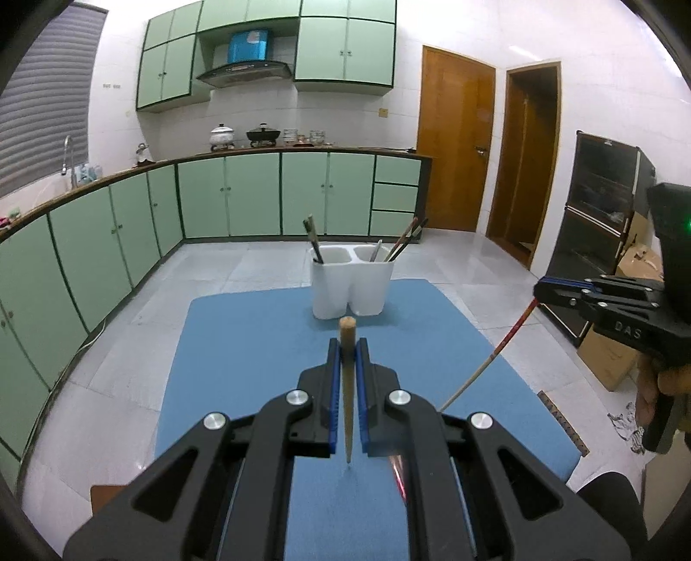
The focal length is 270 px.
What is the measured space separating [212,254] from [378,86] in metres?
1.925

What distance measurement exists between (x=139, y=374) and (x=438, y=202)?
294.4 centimetres

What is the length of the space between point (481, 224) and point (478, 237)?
0.270 m

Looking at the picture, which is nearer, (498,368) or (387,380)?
(387,380)

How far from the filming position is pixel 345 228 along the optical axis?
2198 mm

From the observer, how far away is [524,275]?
1.935 metres

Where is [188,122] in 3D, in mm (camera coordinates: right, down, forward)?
(-1630, -1643, 1982)

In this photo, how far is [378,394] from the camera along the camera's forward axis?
0.083m

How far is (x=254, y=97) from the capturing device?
6.483ft

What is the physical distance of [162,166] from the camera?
5.094 feet

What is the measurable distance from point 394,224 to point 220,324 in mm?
1953

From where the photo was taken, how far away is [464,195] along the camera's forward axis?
8.739 ft

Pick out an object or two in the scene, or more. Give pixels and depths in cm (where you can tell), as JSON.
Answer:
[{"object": "blue mat", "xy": [242, 345], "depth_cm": 42.4}, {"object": "plain wooden chopstick", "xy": [347, 388]}, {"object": "dark cabinet", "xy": [605, 225]}, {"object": "white two-compartment holder", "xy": [352, 289], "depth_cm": 49.2}, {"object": "cardboard box", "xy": [609, 358]}]

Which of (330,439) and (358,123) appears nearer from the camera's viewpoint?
(330,439)

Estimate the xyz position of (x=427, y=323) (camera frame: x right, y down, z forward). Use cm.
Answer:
(16.0, 8.2, 51.2)

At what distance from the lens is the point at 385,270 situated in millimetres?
472

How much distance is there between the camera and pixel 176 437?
25.3 cm
